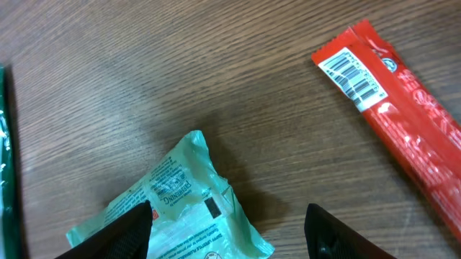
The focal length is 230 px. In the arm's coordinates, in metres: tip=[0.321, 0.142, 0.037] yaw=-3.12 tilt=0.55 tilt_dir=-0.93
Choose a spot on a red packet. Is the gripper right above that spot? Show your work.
Red packet: at (415, 126)
Spot straight below the gripper: (255, 187)
Gap right in the image ~ 0.077 m
Gap up in the image ~ 0.037 m
Image right, in the arm's axes = (cos(yaw), sin(yaw)) = (cos(-3.12), sin(-3.12)) = (-1.000, -0.022)
Image up, in the arm's axes = (-sin(yaw), cos(yaw)) = (0.022, -1.000)
Move = gap right * image right + gap up * image up = 0.077 * (-1.000, -0.022) + 0.037 * (0.022, -1.000) = (-0.076, -0.039) m
Goal = tip + move = (0.321, 0.142) + (-0.076, -0.039) = (0.245, 0.103) m
Length of the move = sqrt((-0.076)**2 + (-0.039)**2) = 0.085 m
Lined up (within 0.02 m)? 0.085 >= 0.02, so no
